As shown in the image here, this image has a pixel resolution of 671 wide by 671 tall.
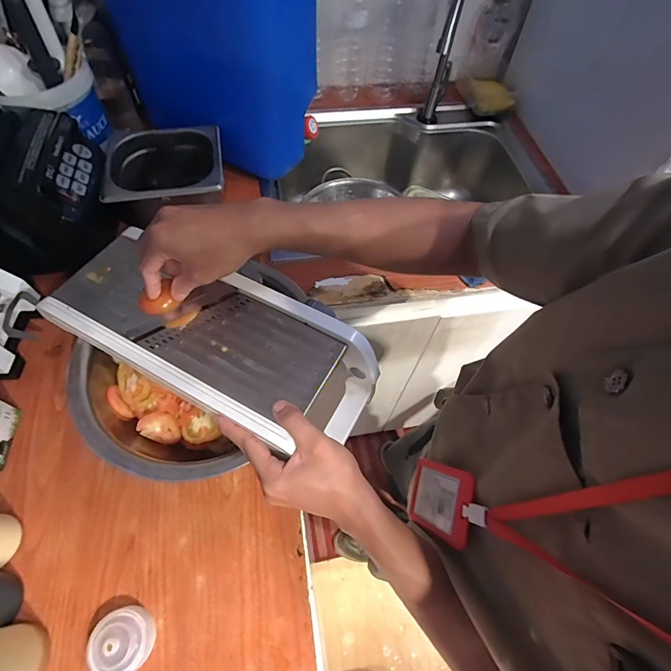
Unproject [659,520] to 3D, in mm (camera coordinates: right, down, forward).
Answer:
(166, 94, 196)

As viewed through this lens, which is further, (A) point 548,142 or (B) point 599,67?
(A) point 548,142

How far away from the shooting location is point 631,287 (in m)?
0.224

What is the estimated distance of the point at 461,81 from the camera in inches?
35.37

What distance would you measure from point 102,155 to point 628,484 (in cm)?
73.4

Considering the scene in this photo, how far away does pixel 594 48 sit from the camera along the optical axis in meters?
0.640

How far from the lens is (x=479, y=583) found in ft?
1.057

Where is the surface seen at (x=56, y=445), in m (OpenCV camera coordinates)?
(-0.346, 0.136, 0.474)

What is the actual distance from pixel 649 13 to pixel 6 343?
99.0cm

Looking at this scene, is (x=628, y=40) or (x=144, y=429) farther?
(x=628, y=40)

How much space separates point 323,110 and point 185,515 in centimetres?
83.7

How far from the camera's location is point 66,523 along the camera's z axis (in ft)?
1.422

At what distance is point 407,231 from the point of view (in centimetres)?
36.9

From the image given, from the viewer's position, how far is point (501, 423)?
35.6 cm

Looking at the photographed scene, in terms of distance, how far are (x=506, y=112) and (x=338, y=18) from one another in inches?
16.07

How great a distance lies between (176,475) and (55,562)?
193mm

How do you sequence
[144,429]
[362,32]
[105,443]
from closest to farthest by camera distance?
[105,443] < [144,429] < [362,32]

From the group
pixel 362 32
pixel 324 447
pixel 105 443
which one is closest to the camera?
pixel 324 447

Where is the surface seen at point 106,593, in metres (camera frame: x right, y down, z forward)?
(-0.240, 0.271, 0.402)

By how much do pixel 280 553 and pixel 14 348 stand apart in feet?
1.437

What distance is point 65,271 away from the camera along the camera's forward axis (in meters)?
0.597

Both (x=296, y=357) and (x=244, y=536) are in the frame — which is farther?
(x=244, y=536)

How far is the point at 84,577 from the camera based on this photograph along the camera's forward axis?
409mm
